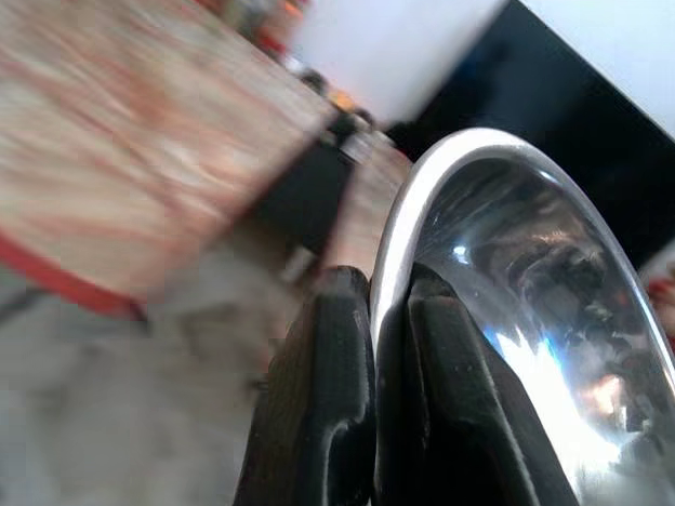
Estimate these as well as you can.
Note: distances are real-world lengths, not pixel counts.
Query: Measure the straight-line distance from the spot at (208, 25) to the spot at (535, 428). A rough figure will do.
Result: about 102 cm
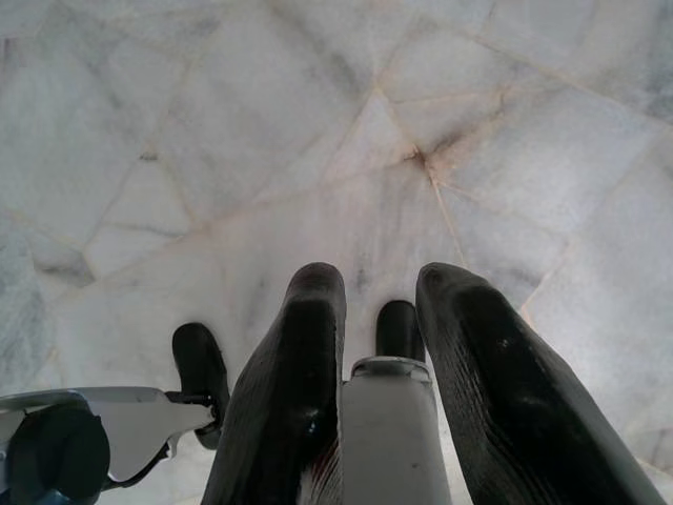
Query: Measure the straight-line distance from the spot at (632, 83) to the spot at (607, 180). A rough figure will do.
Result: about 16 cm
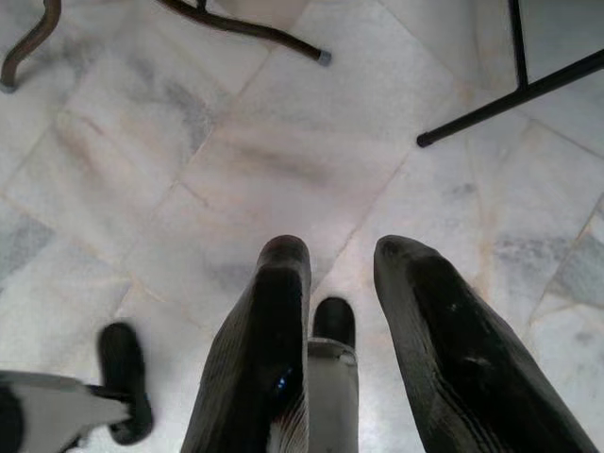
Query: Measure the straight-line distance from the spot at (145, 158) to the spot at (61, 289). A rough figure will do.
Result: about 28 cm
